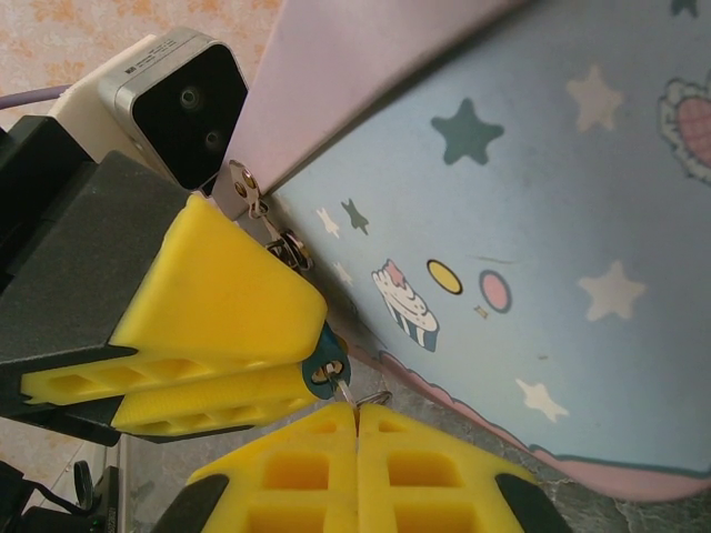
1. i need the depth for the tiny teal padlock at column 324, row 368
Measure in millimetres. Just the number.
102
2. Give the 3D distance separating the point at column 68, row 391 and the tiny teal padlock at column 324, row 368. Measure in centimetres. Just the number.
5.4
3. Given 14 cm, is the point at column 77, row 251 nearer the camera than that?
Yes.
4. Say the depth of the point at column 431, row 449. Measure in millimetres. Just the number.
72
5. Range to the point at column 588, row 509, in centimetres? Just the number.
12.6
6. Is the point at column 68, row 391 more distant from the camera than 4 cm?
Yes.
